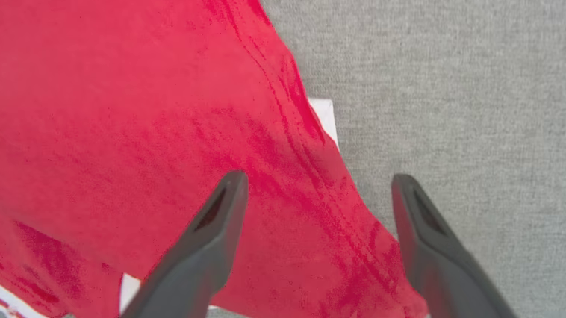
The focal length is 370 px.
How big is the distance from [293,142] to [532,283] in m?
0.142

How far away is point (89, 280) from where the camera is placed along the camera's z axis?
0.178 metres

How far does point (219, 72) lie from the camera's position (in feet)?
0.527

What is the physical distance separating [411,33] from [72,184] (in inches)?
6.62

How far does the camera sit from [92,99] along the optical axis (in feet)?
0.542

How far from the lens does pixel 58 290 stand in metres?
0.179

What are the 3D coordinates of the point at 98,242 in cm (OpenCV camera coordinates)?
(-8.4, 3.8, 17.1)

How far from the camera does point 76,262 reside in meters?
0.177

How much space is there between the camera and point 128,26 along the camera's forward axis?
0.534ft

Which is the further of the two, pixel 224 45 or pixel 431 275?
pixel 224 45

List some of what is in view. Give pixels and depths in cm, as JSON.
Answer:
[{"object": "garment", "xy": [51, 89], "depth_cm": 16.5}]

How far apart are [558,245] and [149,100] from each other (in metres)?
0.208

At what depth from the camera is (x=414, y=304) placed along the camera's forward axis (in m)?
0.165

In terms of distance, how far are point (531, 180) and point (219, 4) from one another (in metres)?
0.166

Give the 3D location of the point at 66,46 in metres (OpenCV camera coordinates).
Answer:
(-0.096, -0.050, 0.165)

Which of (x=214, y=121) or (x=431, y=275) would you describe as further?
(x=214, y=121)

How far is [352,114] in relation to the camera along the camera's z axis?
167 millimetres
